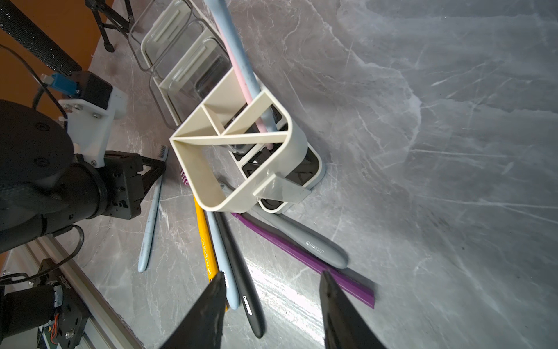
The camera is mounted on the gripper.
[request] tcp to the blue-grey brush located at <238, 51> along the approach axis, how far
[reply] 4.4 centimeters in the pointing direction.
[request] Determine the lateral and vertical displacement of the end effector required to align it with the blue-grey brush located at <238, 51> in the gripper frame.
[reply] You'd move 1.7 centimeters to the left and 9.3 centimeters up.
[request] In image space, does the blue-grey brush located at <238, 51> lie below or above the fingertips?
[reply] The blue-grey brush located at <238, 51> appears above the fingertips in the image.
